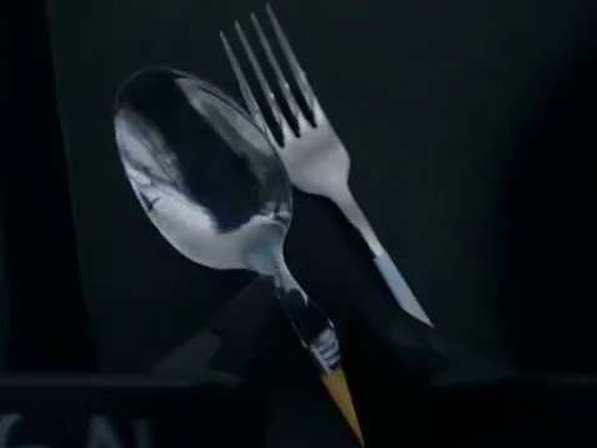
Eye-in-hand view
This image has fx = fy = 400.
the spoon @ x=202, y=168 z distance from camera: 10.9 centimeters
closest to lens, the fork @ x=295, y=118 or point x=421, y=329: point x=421, y=329
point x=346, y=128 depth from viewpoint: 13.2 centimeters
